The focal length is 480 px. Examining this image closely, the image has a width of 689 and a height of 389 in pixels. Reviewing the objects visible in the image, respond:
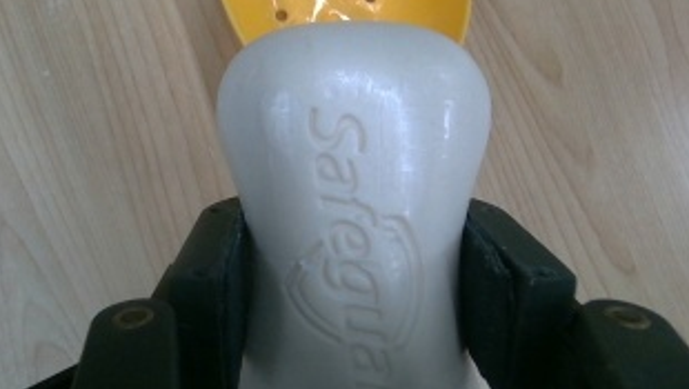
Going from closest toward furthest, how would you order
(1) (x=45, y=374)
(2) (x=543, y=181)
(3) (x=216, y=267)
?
(3) (x=216, y=267), (1) (x=45, y=374), (2) (x=543, y=181)

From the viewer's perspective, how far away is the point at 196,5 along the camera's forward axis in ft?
0.603

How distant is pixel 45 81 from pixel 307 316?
160 mm

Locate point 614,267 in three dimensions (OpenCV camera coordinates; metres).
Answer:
(0.109, 0.030, 0.201)

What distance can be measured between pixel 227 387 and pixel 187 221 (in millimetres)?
117

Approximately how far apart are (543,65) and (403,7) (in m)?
0.085

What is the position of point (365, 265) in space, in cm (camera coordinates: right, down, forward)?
(0.3, 1.0, 6.9)

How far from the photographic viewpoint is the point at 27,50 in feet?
0.568

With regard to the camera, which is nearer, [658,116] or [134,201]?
[134,201]

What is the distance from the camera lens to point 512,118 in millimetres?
200

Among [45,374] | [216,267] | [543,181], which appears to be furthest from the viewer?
[543,181]

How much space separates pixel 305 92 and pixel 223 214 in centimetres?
2.9

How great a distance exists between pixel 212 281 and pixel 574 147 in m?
0.179

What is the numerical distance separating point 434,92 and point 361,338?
0.038 m

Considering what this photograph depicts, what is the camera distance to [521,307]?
0.070 metres

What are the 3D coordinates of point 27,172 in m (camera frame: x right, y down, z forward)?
(-0.117, -0.008, 0.170)

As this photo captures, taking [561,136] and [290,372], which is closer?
[290,372]

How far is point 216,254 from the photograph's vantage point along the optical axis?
2.81 inches

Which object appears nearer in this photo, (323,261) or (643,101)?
(323,261)

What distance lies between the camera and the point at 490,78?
19.9cm

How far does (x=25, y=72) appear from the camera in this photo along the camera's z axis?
17.2 cm

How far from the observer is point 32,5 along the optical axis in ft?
0.573

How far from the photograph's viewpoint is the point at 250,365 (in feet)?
0.253
